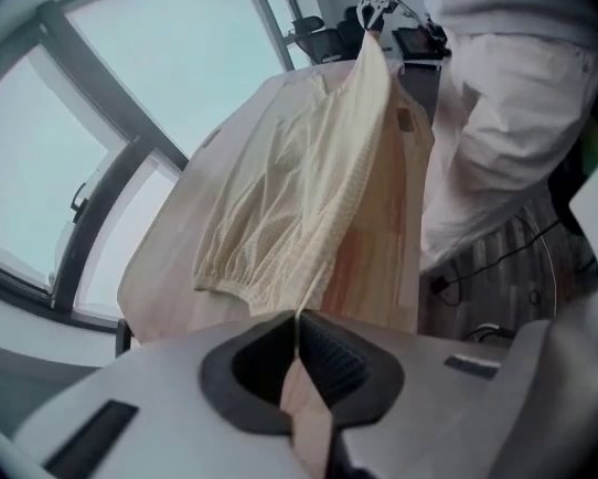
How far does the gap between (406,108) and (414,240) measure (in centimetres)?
38.4

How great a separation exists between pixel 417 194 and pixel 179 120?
1.14 metres

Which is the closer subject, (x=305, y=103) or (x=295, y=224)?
(x=295, y=224)

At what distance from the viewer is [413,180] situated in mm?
240

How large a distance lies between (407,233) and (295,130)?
0.35 metres

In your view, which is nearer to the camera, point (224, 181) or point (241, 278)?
point (241, 278)

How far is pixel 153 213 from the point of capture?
2.259ft

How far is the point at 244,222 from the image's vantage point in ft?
0.96

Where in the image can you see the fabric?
[327, 169]

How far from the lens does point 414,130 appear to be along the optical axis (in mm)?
284

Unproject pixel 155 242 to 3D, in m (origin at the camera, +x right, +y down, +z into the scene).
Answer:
(-0.416, 0.013, 0.389)

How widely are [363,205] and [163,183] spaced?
3.153 feet

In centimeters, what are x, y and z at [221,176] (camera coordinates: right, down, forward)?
(-21.0, -17.0, 40.3)

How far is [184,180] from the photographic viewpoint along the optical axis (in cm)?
47.3

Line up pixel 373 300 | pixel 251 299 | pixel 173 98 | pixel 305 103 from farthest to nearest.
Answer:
pixel 173 98, pixel 305 103, pixel 251 299, pixel 373 300

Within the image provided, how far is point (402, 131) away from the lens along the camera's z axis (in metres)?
0.29

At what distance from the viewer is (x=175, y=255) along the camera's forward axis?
1.097ft

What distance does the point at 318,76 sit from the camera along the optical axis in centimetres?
54.3
